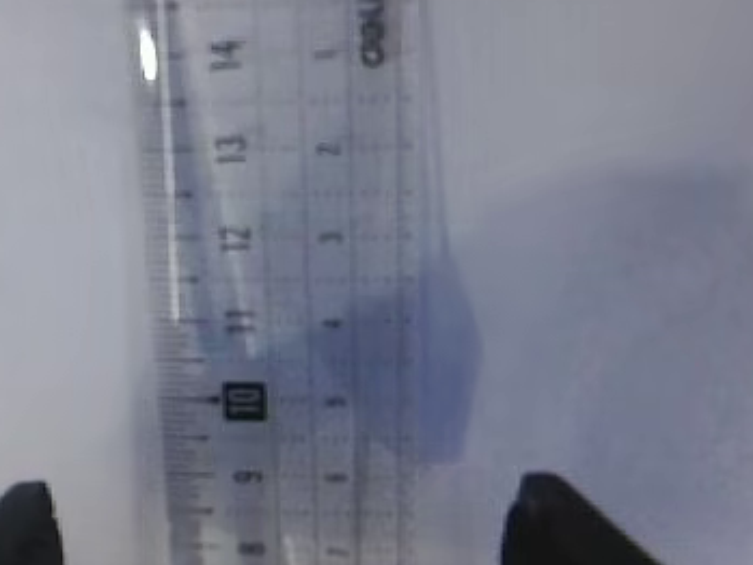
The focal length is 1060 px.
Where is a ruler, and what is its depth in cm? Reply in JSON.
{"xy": [277, 3], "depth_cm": 10.9}
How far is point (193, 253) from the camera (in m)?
0.122
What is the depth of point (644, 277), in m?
0.118
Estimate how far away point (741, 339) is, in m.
0.121
